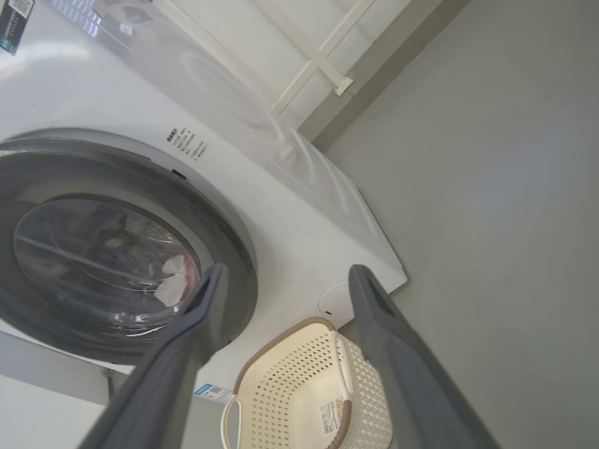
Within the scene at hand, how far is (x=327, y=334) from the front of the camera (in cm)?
54.1

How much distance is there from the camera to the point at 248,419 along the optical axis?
0.561m

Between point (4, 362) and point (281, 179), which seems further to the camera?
point (4, 362)

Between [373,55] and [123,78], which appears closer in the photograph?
[123,78]

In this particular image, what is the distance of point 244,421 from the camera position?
1.819ft

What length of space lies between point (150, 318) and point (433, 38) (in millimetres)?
1127

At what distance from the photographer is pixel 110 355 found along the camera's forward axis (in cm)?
55.0

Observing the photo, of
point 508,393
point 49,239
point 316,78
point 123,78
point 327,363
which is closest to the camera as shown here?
point 123,78

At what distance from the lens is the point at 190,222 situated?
392 mm

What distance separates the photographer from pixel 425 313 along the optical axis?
53.1 centimetres

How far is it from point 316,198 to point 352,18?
80.9 centimetres

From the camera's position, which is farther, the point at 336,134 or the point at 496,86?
the point at 336,134

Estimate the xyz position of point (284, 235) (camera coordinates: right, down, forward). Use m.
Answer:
(-0.022, 0.016, 0.467)

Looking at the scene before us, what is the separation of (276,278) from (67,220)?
339mm

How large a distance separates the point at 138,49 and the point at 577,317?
628mm

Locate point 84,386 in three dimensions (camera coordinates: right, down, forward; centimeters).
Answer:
(-102.8, 78.2, 137.8)

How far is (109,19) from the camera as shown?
0.354m

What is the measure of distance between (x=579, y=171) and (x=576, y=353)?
10.43 inches

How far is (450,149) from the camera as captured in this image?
685mm

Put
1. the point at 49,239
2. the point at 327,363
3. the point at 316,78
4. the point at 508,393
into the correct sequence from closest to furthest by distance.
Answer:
the point at 508,393 → the point at 49,239 → the point at 327,363 → the point at 316,78

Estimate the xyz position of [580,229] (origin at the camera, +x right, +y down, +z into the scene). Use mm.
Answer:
(378, 6, 423)

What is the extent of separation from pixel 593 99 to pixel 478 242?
29.1 centimetres

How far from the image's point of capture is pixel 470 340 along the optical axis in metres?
0.456
